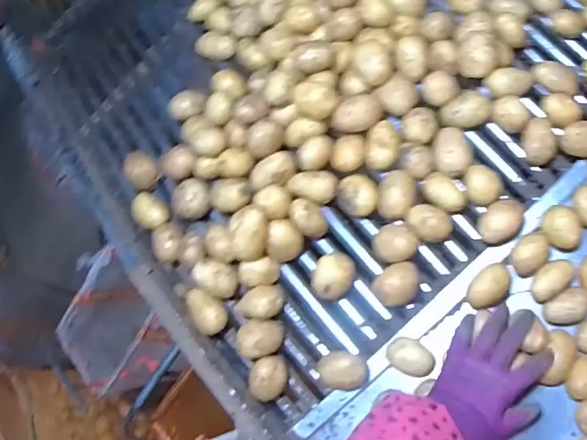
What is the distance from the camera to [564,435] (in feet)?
1.71

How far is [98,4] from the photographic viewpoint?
91.4cm

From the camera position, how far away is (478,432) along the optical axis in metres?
0.46

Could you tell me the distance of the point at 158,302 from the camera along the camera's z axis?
0.66 m

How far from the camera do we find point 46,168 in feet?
5.81

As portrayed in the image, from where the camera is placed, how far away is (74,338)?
961 mm

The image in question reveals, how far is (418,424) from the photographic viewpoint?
43.3 centimetres

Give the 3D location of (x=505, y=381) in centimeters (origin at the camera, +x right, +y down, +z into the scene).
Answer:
(21.8, 17.1, 47.8)

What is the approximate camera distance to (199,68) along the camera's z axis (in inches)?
32.92

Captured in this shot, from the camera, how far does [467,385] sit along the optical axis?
488mm
